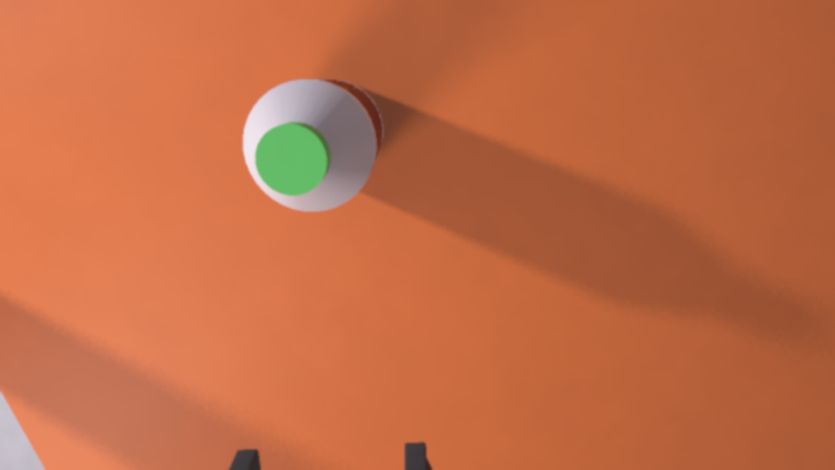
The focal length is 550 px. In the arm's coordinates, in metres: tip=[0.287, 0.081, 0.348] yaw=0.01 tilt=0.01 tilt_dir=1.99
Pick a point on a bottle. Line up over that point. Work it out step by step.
Bottle: pixel (305, 150)
Going straight down, the gripper lands at: (379, 218)
Gap right in the image ≈ -0.020 m
Gap up in the image ≈ 0.066 m
Image right, in the arm's axes = (cos(yaw), sin(yaw)) = (cos(0.01), sin(0.01)) = (1.000, 0.010)
Image up, in the arm's axes = (-sin(yaw), cos(yaw)) = (-0.010, 1.000)
Move = gap right × image right + gap up × image up = -0.020 × (1.000, 0.010) + 0.066 × (-0.010, 1.000) = (-0.021, 0.066) m
Goal = tip + move = (0.287, 0.081) + (-0.021, 0.066) = (0.266, 0.147) m
Distance to move = √((-0.021)² + 0.066²) = 0.069 m
Lined up before moving (within 0.02 m)? 0.069 ≥ 0.02, so no
